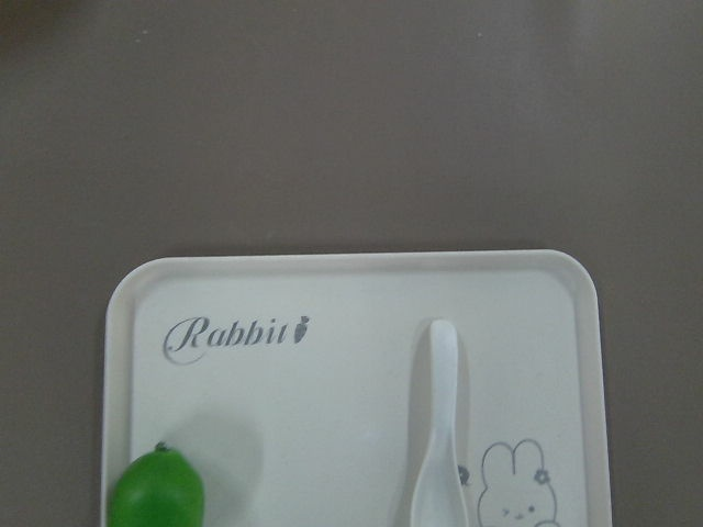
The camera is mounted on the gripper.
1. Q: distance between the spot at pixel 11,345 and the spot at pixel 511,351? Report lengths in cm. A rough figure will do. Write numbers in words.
Twenty-nine centimetres
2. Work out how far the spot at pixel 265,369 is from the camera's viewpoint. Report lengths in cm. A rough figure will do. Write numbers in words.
Thirty centimetres
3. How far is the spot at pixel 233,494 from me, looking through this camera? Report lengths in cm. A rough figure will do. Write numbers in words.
Twenty-nine centimetres
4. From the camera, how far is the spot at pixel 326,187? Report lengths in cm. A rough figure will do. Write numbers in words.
Thirty-two centimetres
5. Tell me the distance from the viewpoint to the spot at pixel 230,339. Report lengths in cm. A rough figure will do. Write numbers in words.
Thirty centimetres
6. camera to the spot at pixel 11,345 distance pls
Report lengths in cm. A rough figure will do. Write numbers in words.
Twenty-eight centimetres
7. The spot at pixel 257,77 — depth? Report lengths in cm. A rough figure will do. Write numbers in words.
Thirty-two centimetres
